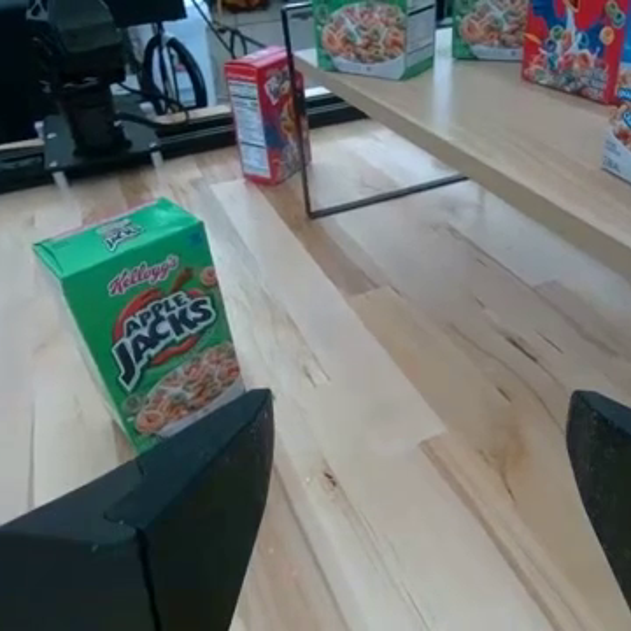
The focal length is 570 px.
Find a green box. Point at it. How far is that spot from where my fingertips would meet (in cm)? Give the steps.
Where the fingertips would meet: pixel (427, 416), depth ≈ 10.9 cm
Green box: pixel (148, 319), depth ≈ 28.4 cm
Forward = object depth − fingertip depth = 28.4 − 10.9 = 17.5 cm
Right of the fingertips ≈ -12.3 cm
Down from the fingertips ≈ -1.9 cm
Straight-line distance = √(forward² + right² + down²) = √(17.5² + (-12.3)² + (-1.9)²) = 21.5 cm
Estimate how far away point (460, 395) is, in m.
0.348
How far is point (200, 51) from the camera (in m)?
1.540
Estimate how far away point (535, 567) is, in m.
0.258
